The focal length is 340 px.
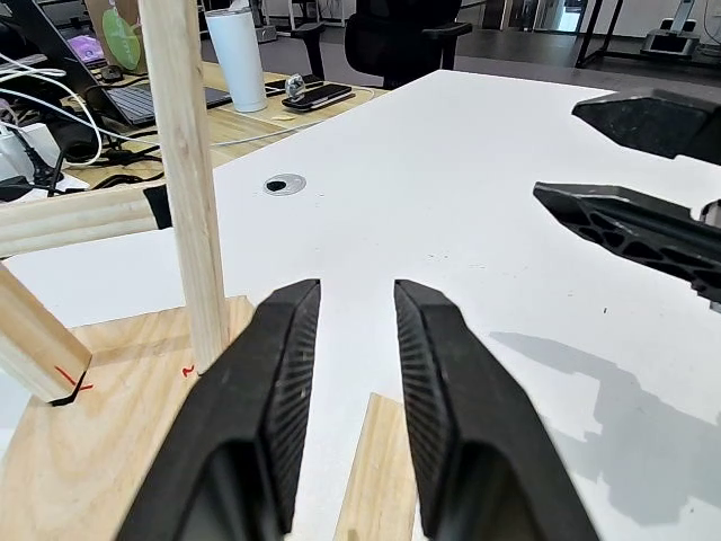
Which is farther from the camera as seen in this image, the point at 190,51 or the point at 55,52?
the point at 55,52

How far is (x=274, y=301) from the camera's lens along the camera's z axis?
0.262ft

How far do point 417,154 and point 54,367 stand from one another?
47.6 cm

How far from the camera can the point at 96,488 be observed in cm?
17.4

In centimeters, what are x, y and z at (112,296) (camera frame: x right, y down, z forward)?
(-22.3, 1.7, 31.2)

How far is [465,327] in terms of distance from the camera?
0.236 feet

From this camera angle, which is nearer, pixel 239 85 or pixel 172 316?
pixel 172 316

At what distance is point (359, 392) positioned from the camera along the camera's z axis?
23.4cm

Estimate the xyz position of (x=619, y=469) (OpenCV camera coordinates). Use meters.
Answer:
(0.149, 0.109, 0.195)

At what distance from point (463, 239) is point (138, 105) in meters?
0.78

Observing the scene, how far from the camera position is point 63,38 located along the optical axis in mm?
566

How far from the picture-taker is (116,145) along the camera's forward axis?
585 mm

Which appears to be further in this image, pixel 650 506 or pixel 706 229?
pixel 650 506

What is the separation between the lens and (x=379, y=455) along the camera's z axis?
0.621 ft

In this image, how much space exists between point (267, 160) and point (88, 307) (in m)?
0.31

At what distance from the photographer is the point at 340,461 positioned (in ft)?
0.66

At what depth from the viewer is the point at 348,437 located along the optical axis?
21.1 cm

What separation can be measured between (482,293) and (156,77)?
26.6 centimetres

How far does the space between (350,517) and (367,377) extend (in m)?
0.09

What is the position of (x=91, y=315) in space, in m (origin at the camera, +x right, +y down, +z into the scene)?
(-0.229, 0.032, 0.296)

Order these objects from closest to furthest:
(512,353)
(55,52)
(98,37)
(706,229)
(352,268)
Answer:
(706,229), (512,353), (352,268), (55,52), (98,37)

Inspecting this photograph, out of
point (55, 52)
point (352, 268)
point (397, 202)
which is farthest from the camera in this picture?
point (55, 52)

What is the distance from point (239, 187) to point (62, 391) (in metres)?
0.32
